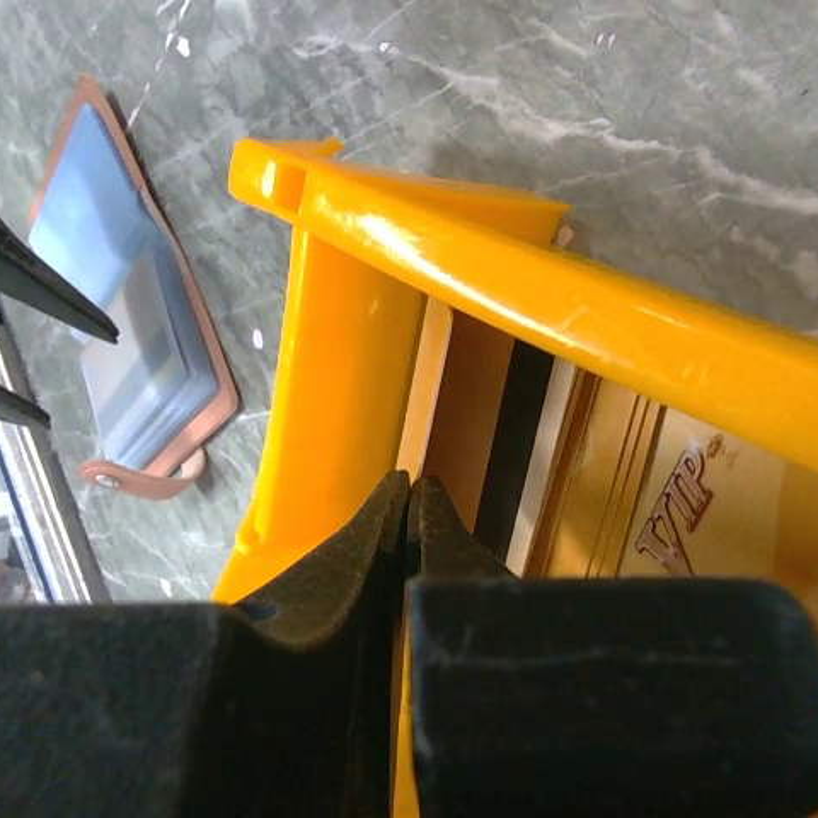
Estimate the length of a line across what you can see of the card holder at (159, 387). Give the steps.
Real span ≈ 18.0 cm
Edges: (81, 77), (172, 495)
Apparent span = √((172 − 81)² + (495 − 77)²) = 428 px
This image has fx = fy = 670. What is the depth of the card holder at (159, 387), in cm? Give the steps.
Distance from the camera = focal length × real span / apparent span = 670 × 18.0 / 428 = 28.2 cm
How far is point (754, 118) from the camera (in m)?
0.130
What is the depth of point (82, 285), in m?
0.309
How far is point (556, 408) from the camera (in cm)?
15.1
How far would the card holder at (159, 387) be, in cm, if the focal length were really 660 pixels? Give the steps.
Distance from the camera = focal length × real span / apparent span = 660 × 18.0 / 428 = 27.8 cm
